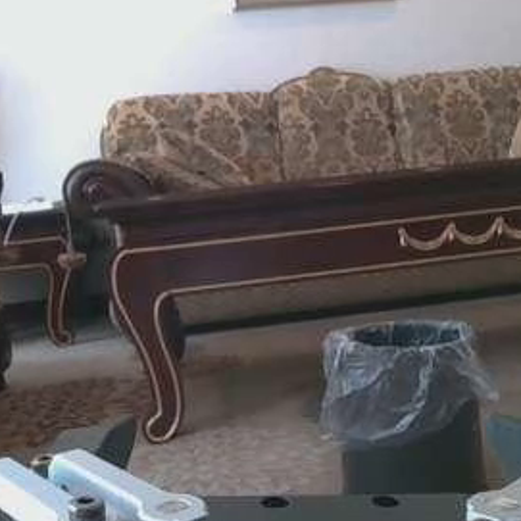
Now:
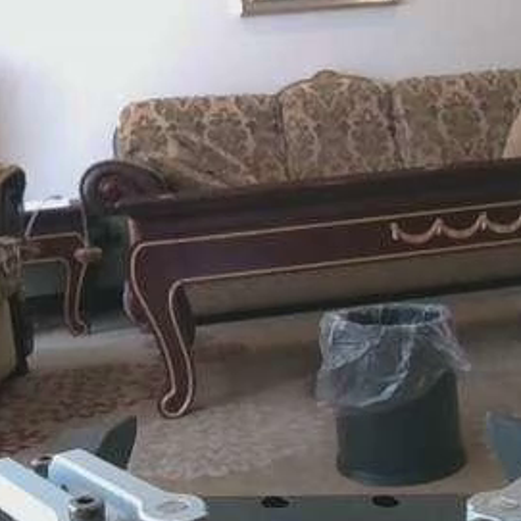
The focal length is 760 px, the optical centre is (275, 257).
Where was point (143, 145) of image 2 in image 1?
[131, 144]
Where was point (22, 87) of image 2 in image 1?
[4, 84]
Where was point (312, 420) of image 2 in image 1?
[313, 447]
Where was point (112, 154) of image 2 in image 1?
[98, 154]
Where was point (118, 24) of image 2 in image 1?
[105, 18]
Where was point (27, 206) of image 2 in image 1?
[6, 209]
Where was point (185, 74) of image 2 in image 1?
[176, 70]
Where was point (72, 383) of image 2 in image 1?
[51, 401]
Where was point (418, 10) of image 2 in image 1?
[417, 5]
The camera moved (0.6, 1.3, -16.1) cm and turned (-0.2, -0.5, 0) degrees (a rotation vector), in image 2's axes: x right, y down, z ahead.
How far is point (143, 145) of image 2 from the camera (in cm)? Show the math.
In image 1: (131, 144)
Lens distortion: small
Corrected for the turn = (131, 144) rotated by (0.2, 0.5, 0) degrees = (138, 141)
Parallax in x = 138 − 143 = -5 px, too small to triangulate
Depth by eye ≈ 341.3 cm
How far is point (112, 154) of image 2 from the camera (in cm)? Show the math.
In image 1: (98, 154)
Lens distortion: small
Corrected for the turn = (98, 154) rotated by (0.2, 0.5, 0) degrees = (105, 152)
Parallax in x = 105 − 112 = -7 px, too small to triangulate
Depth by eye ≈ 368.3 cm
